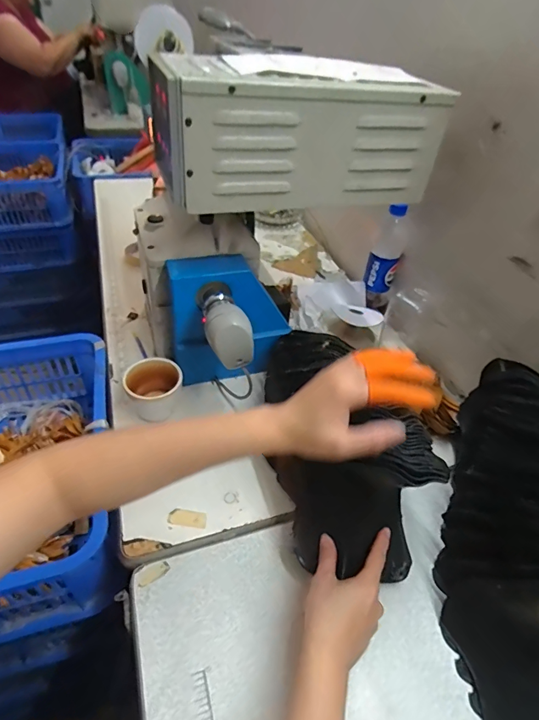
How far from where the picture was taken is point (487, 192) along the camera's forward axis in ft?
1.89

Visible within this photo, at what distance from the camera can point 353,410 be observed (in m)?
0.35

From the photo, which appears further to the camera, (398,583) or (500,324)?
(500,324)

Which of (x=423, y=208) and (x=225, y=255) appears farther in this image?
(x=423, y=208)

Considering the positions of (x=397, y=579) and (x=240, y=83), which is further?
(x=397, y=579)

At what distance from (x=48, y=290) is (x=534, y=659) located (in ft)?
5.27

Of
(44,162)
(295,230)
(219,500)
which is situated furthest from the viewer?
(44,162)

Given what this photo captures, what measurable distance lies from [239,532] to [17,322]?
1438 mm

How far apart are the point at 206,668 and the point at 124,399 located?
1.244ft

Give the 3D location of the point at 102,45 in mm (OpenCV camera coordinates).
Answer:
(-639, -1199, 1571)

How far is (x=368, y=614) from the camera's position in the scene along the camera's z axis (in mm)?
380

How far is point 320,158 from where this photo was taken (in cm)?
48.1

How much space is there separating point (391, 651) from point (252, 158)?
54.0cm

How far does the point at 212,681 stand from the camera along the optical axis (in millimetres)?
387

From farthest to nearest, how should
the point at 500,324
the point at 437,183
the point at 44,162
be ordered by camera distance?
the point at 44,162
the point at 437,183
the point at 500,324

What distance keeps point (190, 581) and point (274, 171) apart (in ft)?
1.54

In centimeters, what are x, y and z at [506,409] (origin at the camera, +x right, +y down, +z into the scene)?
(27.6, 5.7, 47.9)

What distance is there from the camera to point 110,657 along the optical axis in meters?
0.70

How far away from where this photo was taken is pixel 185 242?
589mm

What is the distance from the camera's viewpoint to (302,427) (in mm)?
358

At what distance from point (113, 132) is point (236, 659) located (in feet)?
5.52

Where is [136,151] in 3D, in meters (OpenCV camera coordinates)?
(-0.470, -0.735, 1.452)

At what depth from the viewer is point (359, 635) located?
1.220 feet
